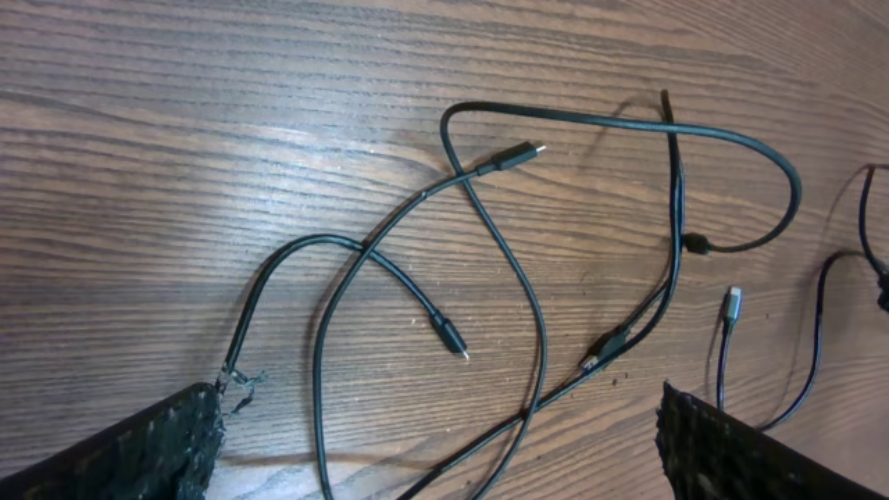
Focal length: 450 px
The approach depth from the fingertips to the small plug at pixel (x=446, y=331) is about 14.0 centimetres.
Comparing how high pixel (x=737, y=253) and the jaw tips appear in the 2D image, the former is higher.
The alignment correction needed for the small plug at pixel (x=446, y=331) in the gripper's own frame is 0.1 centimetres to the right and 8.2 centimetres down.
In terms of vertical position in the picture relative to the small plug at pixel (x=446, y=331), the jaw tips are further down.
